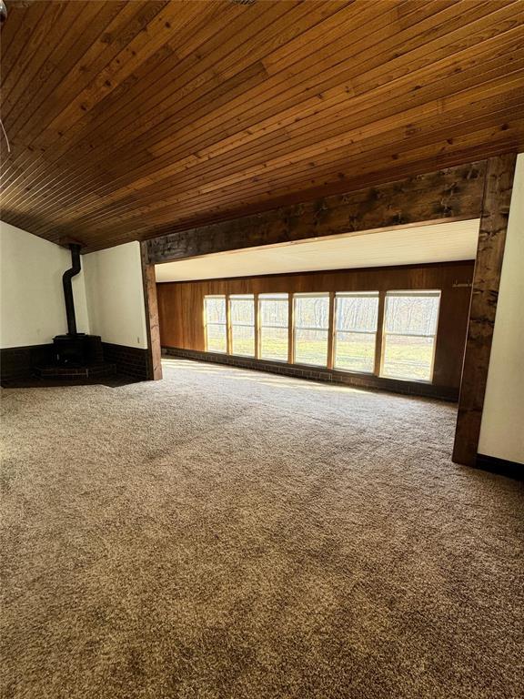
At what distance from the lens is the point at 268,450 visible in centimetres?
288

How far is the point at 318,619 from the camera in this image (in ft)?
4.32

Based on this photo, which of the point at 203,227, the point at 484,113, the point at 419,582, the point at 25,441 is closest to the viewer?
the point at 419,582

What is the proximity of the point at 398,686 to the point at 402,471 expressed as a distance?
1.62 meters

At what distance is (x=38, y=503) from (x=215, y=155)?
3.14 meters

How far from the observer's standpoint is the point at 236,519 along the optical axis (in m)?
1.95

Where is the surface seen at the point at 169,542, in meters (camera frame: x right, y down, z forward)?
(-0.56, 1.18, 1.76)

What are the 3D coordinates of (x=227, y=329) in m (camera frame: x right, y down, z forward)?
(-0.84, -0.48, 7.09)

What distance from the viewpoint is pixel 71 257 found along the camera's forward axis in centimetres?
637

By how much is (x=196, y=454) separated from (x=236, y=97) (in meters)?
2.86

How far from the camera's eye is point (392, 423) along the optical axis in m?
3.54

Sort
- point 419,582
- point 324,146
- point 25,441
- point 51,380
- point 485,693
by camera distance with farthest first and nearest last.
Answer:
point 51,380, point 25,441, point 324,146, point 419,582, point 485,693

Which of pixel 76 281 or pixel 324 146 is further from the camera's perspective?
pixel 76 281

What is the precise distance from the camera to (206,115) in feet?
6.84

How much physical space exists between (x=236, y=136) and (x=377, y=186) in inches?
53.1

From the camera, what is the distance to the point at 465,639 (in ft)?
4.09

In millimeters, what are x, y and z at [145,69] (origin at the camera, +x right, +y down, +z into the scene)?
(-727, -1739, 1790)

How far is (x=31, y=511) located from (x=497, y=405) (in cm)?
369

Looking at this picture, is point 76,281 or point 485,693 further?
point 76,281

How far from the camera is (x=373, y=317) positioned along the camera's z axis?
5121 millimetres

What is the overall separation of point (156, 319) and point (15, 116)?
3382 mm

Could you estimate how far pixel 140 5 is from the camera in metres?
1.45

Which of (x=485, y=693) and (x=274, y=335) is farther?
(x=274, y=335)
